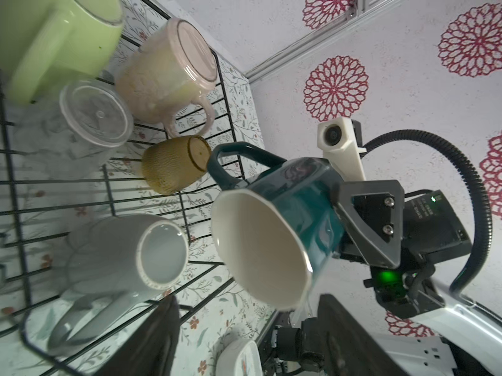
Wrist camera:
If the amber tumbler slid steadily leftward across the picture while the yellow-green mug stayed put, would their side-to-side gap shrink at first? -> Yes
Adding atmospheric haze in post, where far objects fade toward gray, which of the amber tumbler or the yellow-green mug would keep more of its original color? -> The yellow-green mug
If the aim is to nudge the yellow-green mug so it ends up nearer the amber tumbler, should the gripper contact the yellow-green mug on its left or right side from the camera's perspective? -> Left
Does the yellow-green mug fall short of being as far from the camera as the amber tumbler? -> Yes
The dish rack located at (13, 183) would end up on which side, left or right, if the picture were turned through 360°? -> Left
